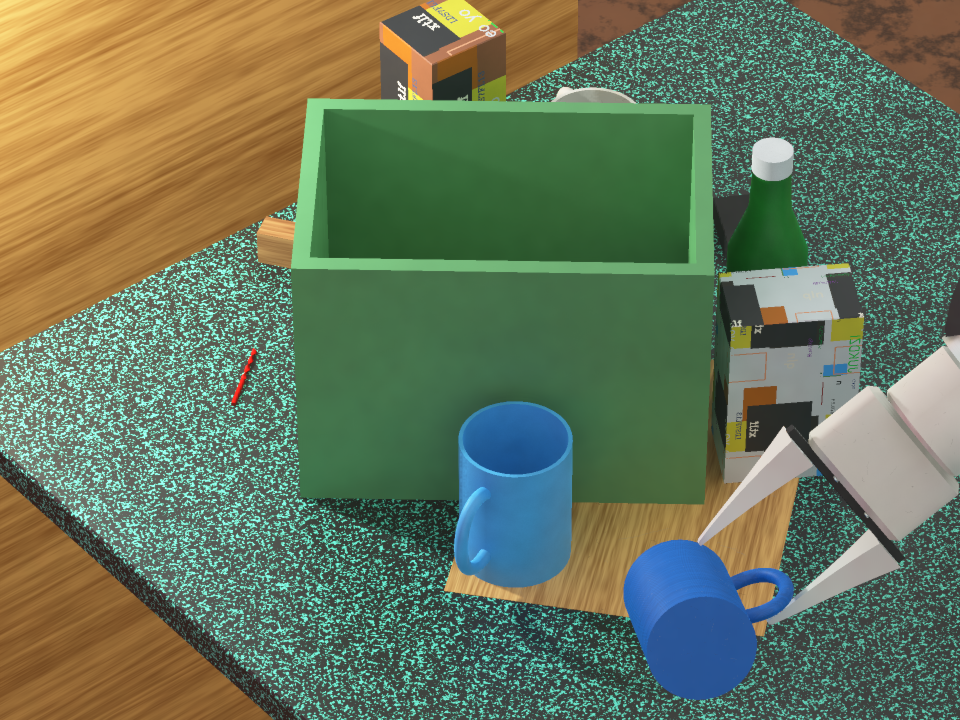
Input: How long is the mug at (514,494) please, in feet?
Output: 0.4
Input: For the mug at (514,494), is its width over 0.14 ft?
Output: yes
